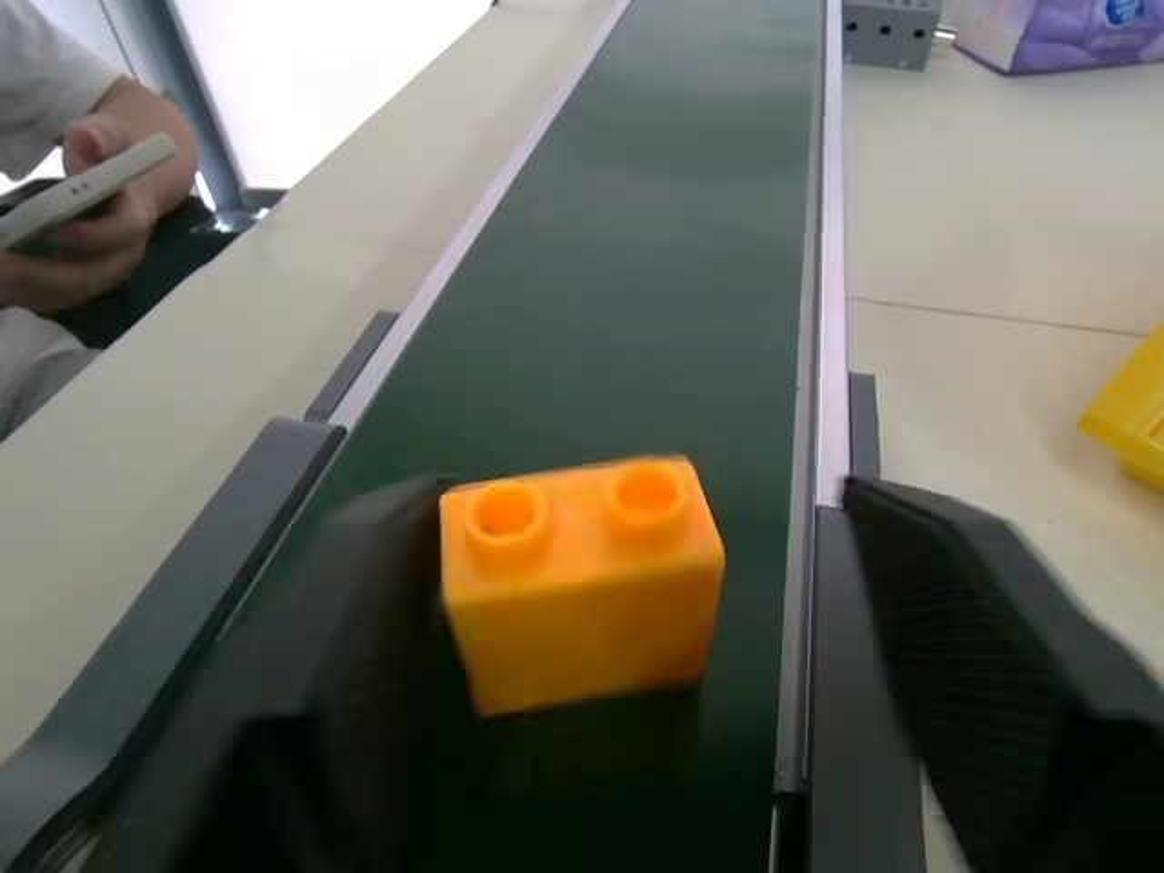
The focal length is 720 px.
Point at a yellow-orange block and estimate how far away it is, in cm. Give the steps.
Location: (579, 586)
Endpoints: (445, 607), (725, 560)
Apparent span = √((725 − 445)² + (607 − 560)²) = 284 px
Actual span ≈ 3.3 cm
Distance = focal length × actual span / apparent span = 720 × 3.3 / 284 = 8.4 cm
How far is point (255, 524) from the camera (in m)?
0.113
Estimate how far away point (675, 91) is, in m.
0.240
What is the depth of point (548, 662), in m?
0.090
